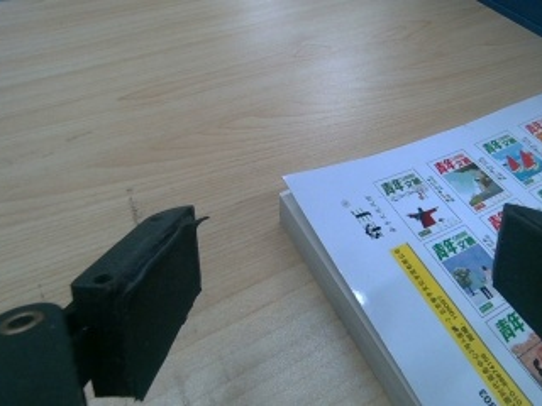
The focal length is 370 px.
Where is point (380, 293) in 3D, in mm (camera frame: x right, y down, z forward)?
(40, 33, 129)

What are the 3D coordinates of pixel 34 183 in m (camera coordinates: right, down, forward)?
(-0.122, -0.010, 0.204)

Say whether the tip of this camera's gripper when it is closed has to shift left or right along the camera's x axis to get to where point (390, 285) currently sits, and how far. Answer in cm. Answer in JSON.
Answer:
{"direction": "right", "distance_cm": 2.3}

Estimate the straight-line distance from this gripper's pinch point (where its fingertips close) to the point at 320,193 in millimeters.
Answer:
45

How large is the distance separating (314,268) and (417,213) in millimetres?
50

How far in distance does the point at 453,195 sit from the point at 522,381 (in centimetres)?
7.9

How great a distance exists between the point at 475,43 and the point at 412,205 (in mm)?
204

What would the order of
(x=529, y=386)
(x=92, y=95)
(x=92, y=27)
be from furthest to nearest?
1. (x=92, y=27)
2. (x=92, y=95)
3. (x=529, y=386)

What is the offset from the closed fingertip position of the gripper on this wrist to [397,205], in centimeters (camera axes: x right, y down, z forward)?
(3.4, -0.6, 4.4)

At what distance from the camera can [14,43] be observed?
0.293 metres

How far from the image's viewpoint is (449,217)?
0.503ft

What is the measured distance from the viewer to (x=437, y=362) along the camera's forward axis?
115 mm

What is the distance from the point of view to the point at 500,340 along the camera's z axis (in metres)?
0.120

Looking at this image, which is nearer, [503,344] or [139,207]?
[503,344]

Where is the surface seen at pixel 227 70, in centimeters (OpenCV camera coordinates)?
(-2.9, -9.3, 26.2)

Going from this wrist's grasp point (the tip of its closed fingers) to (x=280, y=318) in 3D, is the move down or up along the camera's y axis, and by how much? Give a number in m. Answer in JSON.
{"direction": "down", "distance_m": 0.040}

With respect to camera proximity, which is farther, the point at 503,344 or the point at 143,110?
the point at 143,110

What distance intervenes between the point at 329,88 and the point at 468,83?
0.324 ft

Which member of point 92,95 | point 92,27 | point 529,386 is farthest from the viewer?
point 92,27

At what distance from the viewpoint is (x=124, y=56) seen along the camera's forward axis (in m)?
0.277

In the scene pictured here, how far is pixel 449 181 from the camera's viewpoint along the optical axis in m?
0.166

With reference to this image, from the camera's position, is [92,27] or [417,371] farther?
[92,27]

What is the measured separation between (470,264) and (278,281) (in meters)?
0.079

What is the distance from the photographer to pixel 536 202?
6.19 inches

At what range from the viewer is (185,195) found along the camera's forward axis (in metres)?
0.194

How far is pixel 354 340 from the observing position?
141 mm

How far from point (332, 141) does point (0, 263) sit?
0.173 m
